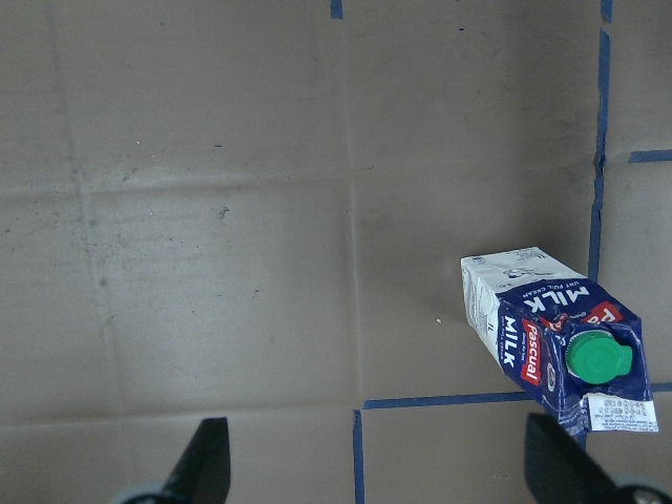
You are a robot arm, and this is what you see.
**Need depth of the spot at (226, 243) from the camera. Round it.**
roughly 46 cm

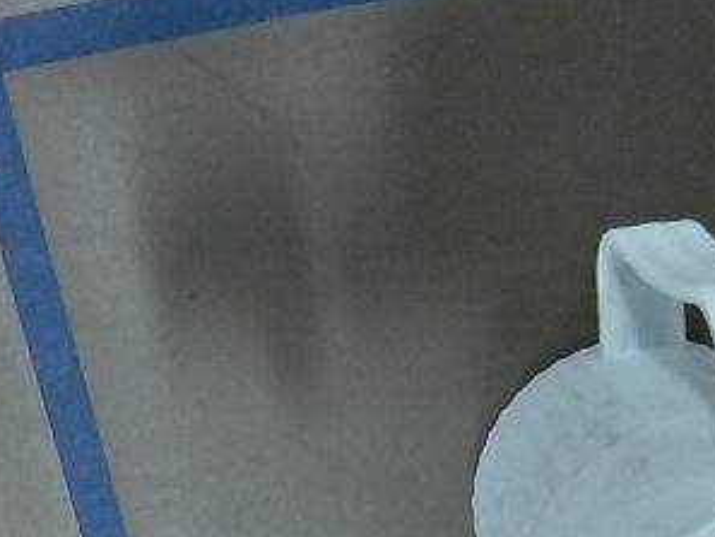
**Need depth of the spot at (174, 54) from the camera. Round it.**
roughly 23 cm

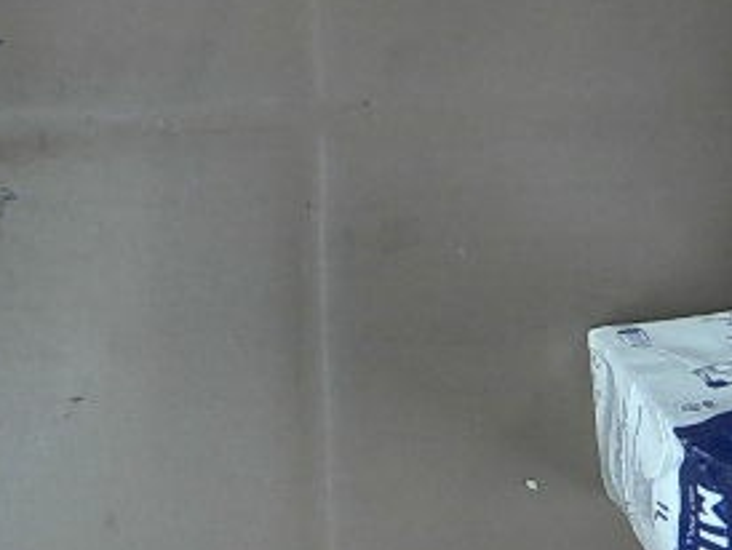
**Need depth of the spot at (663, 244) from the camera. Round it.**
roughly 48 cm

